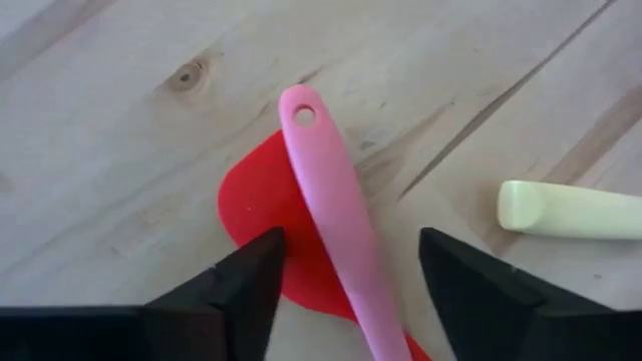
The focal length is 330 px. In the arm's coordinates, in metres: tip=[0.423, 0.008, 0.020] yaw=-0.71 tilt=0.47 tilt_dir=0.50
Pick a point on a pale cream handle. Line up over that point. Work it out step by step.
Pale cream handle: pixel (572, 209)
Going straight down, the gripper lands at: (353, 240)
Offset right in the image ~ 0.077 m
Offset up in the image ~ 0.011 m
Image right, in the arm's axes = (cos(yaw), sin(yaw)) = (cos(-0.71), sin(-0.71)) = (0.758, -0.652)
Image up, in the arm's axes = (-sin(yaw), cos(yaw)) = (0.652, 0.758)
Move = offset right * image right + offset up * image up = 0.077 * (0.758, -0.652) + 0.011 * (0.652, 0.758) = (0.066, -0.042) m
Goal = tip + move = (0.423, 0.008) + (0.066, -0.042) = (0.489, -0.034) m
Distance to move = sqrt(0.066**2 + (-0.042)**2) = 0.078 m
Lined up already (within 0.02 m)? 0.078 >= 0.02, so no
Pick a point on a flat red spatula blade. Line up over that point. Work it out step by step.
Flat red spatula blade: pixel (255, 226)
Going straight down, the gripper lands at: (353, 240)
Offset right in the image ~ -0.032 m
Offset up in the image ~ 0.005 m
Image right, in the arm's axes = (cos(yaw), sin(yaw)) = (cos(-0.71), sin(-0.71)) = (0.758, -0.652)
Image up, in the arm's axes = (-sin(yaw), cos(yaw)) = (0.652, 0.758)
Move = offset right * image right + offset up * image up = -0.032 * (0.758, -0.652) + 0.005 * (0.652, 0.758) = (-0.021, 0.025) m
Goal = tip + move = (0.423, 0.008) + (-0.021, 0.025) = (0.402, 0.033) m
Distance to move = sqrt((-0.021)**2 + 0.025**2) = 0.033 m
Lined up already (within 0.02 m)? 0.033 >= 0.02, so no
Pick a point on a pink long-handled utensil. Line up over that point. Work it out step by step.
Pink long-handled utensil: pixel (331, 217)
Going straight down, the gripper lands at: (353, 240)
Offset right in the image ~ -0.011 m
Offset up in the image ~ 0.008 m
Image right, in the arm's axes = (cos(yaw), sin(yaw)) = (cos(-0.71), sin(-0.71)) = (0.758, -0.652)
Image up, in the arm's axes = (-sin(yaw), cos(yaw)) = (0.652, 0.758)
Move = offset right * image right + offset up * image up = -0.011 * (0.758, -0.652) + 0.008 * (0.652, 0.758) = (-0.003, 0.013) m
Goal = tip + move = (0.423, 0.008) + (-0.003, 0.013) = (0.420, 0.021) m
Distance to move = sqrt((-0.003)**2 + 0.013**2) = 0.013 m
Lined up already (within 0.02 m)? 0.013 < 0.02, so yes
